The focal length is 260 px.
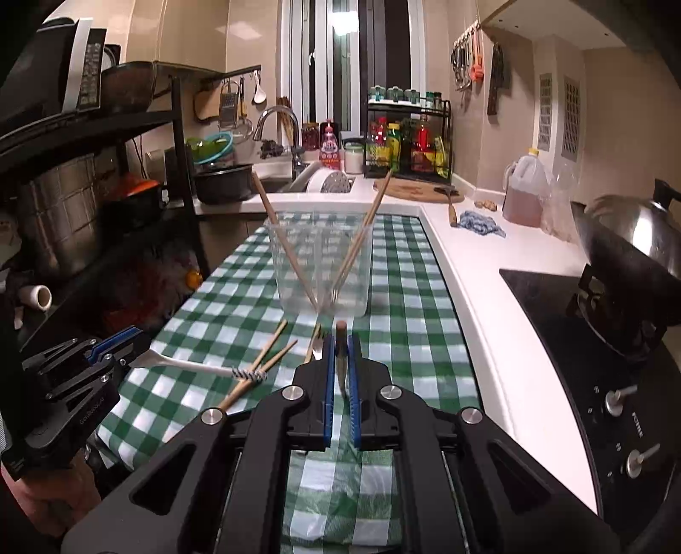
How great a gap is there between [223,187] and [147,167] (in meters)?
0.585

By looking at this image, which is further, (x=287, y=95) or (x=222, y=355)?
(x=287, y=95)

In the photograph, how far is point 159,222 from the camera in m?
0.730

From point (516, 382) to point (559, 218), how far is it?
66.4 cm

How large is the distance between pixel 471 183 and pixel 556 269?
544 mm

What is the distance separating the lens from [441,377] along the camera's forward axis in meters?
0.304

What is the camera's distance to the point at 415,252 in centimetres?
60.6

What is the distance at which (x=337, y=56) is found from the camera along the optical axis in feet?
3.394

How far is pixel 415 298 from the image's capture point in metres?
0.451

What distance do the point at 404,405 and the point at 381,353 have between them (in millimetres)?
283

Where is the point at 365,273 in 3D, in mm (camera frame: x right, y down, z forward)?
(37, -7, 381)

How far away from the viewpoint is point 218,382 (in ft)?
0.976

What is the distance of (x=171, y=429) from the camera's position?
8.94 inches

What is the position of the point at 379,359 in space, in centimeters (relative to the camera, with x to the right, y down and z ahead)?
(5.3, 10.8, 33.8)

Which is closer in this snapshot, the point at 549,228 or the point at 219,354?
the point at 219,354

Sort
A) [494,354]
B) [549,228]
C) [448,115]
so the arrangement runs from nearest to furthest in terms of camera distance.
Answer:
[494,354] → [549,228] → [448,115]

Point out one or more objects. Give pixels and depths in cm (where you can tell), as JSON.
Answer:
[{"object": "spoon", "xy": [187, 365]}, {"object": "chopstick", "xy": [310, 347]}, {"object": "crossed chopsticks", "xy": [276, 358], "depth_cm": 33.8}, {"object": "clear container", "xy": [321, 264]}]

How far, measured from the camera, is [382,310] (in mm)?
426
